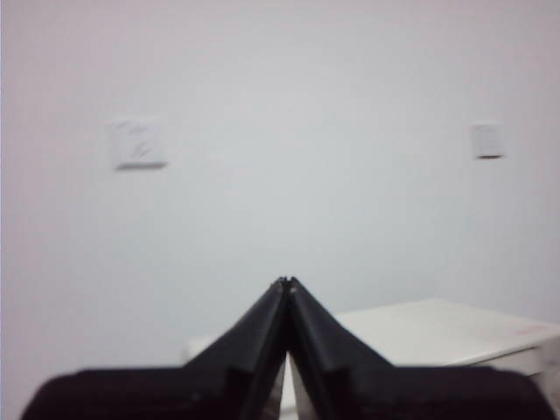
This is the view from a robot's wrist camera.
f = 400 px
camera to the surface at (x=441, y=66) longer than camera to the surface at (x=255, y=170)? Yes or no? Yes.
I need the actual distance from the surface at (x=255, y=170) to the surface at (x=339, y=185), not the on-screen one. 18.8 centimeters.
Estimate the camera's range to the surface at (x=339, y=185). 85.6 centimeters.
Camera distance of the surface at (x=329, y=209)? 84.5 centimeters.
Estimate the real-world distance between the surface at (x=329, y=209) and the surface at (x=441, y=66). 46.5 centimeters.
What's the camera's distance to the surface at (x=290, y=29)? 85.6 centimeters.
